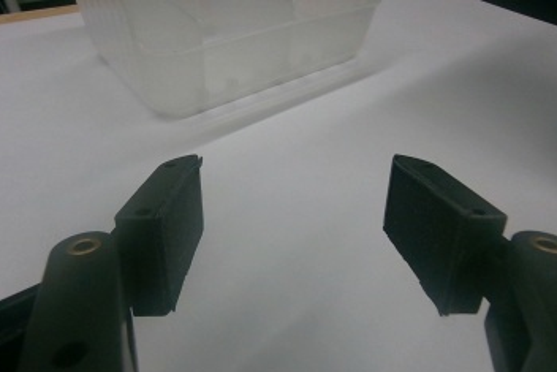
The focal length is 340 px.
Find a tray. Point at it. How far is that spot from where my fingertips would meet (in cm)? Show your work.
Where the fingertips would meet: pixel (289, 175), depth ≈ 10.8 cm
Tray: pixel (231, 48), depth ≈ 22.6 cm
Ahead = object depth - fingertip depth = 22.6 - 10.8 = 11.8 cm
Right of the fingertips ≈ -3.3 cm
Down from the fingertips ≈ -8.9 cm
Straight-line distance = sqrt(ahead^2 + right^2 + down^2) = sqrt(11.8^2 + (-3.3)^2 + (-8.9)^2) = 15.1 cm
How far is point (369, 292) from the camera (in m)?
0.166
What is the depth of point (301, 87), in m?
0.291
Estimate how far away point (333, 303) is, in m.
0.160
